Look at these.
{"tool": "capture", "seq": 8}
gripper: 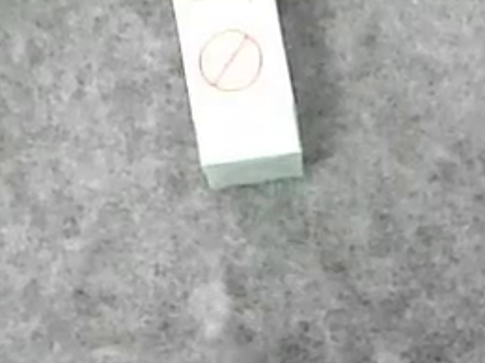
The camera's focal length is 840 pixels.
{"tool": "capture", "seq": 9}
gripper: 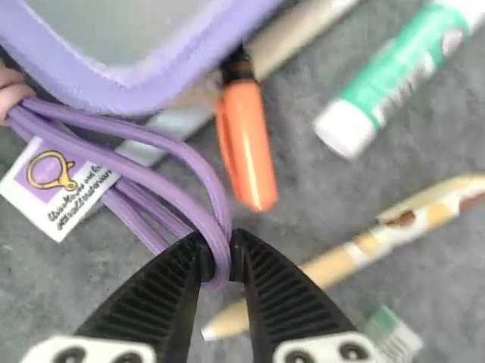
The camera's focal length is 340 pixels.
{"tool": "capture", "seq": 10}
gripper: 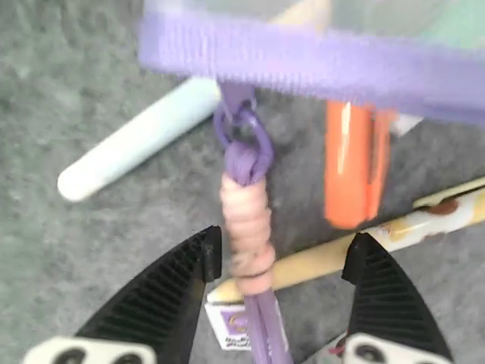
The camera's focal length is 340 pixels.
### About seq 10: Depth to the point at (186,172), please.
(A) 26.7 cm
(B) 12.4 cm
B

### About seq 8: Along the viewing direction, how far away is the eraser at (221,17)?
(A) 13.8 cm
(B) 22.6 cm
A

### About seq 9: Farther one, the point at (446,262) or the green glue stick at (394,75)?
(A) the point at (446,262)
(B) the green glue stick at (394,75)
A

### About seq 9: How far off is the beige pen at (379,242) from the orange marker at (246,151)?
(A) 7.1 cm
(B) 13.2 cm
A

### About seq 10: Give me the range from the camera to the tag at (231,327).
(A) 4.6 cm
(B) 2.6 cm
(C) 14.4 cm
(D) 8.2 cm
C

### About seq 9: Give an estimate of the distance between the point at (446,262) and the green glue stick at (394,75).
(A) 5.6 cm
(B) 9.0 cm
B

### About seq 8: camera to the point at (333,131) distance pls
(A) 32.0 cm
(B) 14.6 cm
B

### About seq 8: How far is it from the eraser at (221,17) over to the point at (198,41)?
0.5 cm

